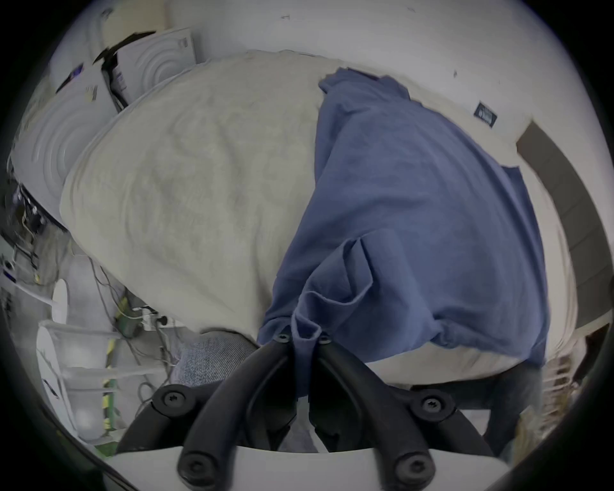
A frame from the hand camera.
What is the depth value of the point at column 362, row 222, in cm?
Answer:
15.0 cm
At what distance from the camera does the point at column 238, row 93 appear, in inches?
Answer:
10.1 in
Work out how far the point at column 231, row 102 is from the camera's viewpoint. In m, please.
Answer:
0.236 m
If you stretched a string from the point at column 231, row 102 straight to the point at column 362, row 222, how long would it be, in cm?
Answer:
30.6 cm
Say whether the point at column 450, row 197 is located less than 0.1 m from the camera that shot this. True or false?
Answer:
False
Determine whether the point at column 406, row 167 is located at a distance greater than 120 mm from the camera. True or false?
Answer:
True
